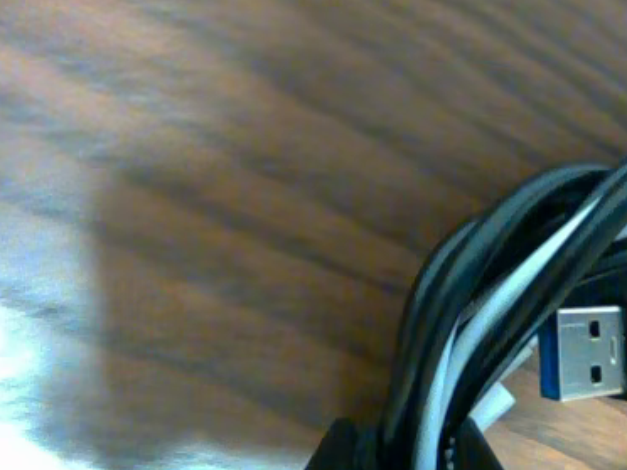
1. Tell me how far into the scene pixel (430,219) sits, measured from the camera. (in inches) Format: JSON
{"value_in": 3.6}
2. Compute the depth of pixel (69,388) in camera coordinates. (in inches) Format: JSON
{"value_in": 3.5}
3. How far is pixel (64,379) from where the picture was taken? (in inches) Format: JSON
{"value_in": 3.5}
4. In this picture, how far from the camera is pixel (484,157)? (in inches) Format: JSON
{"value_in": 3.6}
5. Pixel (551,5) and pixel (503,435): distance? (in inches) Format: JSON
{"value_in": 3.1}
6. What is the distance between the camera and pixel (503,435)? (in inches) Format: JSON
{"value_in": 4.0}
